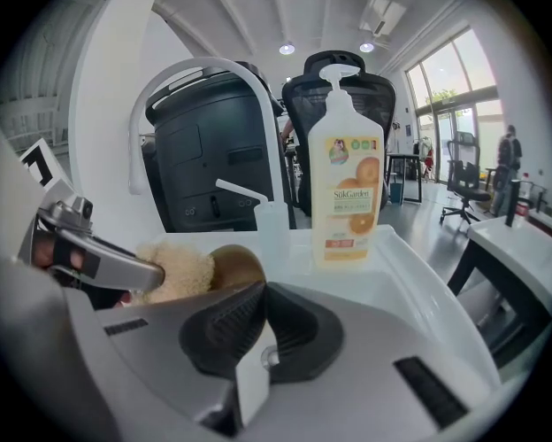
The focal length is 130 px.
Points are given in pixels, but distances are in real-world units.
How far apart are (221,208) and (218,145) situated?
221 mm

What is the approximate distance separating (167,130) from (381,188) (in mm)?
659

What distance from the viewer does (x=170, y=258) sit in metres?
0.115

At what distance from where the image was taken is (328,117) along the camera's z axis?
0.471 feet

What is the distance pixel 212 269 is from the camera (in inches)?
5.62

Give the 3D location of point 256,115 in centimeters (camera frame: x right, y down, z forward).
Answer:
(-6.0, -35.3, 37.4)

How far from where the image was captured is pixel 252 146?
1.326 feet

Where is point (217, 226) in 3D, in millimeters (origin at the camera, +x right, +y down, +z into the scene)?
(-227, 21, 488)

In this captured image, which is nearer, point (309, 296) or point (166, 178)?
point (309, 296)

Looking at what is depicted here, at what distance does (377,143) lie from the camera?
127 mm

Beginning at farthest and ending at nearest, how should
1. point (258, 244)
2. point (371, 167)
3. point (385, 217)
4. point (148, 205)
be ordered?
1. point (385, 217)
2. point (148, 205)
3. point (258, 244)
4. point (371, 167)

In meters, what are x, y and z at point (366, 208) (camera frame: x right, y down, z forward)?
(0.122, -0.016, 0.161)

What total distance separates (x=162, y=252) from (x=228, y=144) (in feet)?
1.313

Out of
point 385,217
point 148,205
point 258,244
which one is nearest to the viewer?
point 258,244

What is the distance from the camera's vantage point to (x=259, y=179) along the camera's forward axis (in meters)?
0.443

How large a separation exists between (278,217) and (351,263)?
0.143 m

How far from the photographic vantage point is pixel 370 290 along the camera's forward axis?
18.5cm

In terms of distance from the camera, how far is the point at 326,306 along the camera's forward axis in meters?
0.064

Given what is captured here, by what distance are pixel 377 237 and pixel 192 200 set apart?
1.922 feet

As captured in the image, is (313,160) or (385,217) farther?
(385,217)

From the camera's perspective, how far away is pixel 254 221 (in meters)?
0.489

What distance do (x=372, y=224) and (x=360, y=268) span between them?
0.080 m
